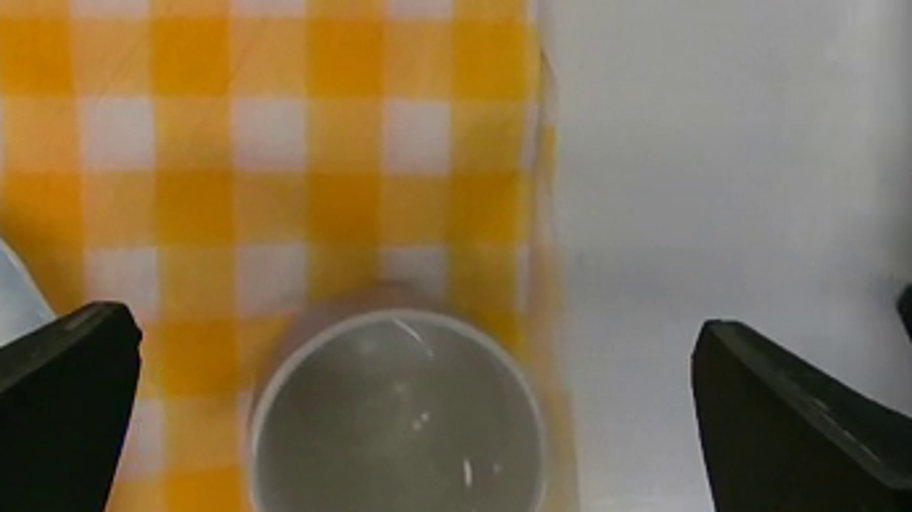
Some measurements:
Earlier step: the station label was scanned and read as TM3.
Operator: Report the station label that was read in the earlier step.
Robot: The station label was read as TM3.
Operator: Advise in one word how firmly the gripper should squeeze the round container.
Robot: Gently
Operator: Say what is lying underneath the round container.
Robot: A yellow and white checked cloth
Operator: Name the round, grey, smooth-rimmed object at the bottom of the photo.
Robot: A cup or bowl
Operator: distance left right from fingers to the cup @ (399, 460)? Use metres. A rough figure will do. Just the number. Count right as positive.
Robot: -0.01
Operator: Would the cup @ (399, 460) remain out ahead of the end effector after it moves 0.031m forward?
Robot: Yep.
